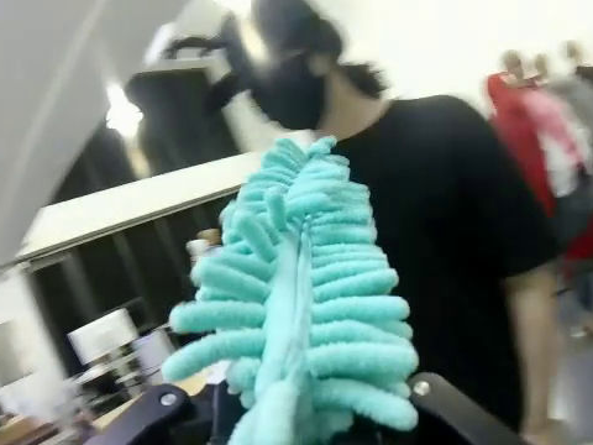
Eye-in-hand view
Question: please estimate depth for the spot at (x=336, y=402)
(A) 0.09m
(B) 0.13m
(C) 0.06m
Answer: (A) 0.09m

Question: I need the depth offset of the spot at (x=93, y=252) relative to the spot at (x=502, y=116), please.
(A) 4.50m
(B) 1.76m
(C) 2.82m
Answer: (A) 4.50m

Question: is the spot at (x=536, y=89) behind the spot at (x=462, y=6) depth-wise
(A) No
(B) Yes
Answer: (A) No

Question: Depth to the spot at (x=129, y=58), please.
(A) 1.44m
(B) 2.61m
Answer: (B) 2.61m

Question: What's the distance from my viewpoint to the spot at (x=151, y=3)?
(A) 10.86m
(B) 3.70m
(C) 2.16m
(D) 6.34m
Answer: (C) 2.16m

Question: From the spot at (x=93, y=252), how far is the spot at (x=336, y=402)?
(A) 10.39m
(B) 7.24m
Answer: (B) 7.24m

